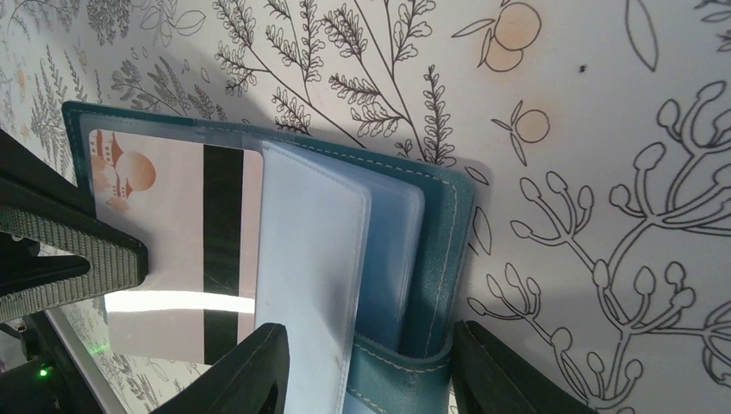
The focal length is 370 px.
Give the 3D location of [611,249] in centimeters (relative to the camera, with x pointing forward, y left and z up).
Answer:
(7.3, -4.9, -0.8)

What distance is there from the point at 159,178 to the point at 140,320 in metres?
0.06

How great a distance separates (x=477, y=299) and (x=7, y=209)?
138mm

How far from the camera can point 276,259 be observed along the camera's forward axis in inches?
4.61

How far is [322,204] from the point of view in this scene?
98 mm

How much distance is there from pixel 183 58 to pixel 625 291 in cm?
16.5

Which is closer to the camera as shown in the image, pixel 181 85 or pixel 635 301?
pixel 635 301

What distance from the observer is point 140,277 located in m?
0.13

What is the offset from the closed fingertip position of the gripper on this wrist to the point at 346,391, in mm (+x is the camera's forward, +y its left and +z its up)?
(8, 8, -17)

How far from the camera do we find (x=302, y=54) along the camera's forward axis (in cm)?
11.0

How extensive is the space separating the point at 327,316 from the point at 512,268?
0.165ft

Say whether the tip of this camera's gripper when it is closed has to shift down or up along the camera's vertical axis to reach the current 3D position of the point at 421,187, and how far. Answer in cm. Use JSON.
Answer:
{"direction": "up", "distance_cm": 3.9}

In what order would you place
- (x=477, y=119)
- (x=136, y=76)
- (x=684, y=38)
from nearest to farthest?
(x=684, y=38) → (x=477, y=119) → (x=136, y=76)

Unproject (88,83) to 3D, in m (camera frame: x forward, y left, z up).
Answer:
(0.206, 0.157, 0.071)

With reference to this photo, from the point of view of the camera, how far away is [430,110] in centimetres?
9.0

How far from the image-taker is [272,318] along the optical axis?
0.406 ft

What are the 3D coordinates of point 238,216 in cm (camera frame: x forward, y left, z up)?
(12.2, 4.2, -0.2)

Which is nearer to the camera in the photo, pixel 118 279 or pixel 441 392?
pixel 441 392

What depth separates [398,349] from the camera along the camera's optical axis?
0.315 feet

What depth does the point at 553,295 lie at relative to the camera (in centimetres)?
8.1

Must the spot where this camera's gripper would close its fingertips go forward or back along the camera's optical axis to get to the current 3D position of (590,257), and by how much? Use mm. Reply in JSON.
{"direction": "back", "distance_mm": 20}

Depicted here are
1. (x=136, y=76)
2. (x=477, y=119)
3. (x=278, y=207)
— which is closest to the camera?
(x=477, y=119)

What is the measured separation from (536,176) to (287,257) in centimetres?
7.3

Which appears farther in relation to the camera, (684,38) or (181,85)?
(181,85)

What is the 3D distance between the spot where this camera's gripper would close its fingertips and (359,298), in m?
0.01

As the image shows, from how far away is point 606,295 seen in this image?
75mm
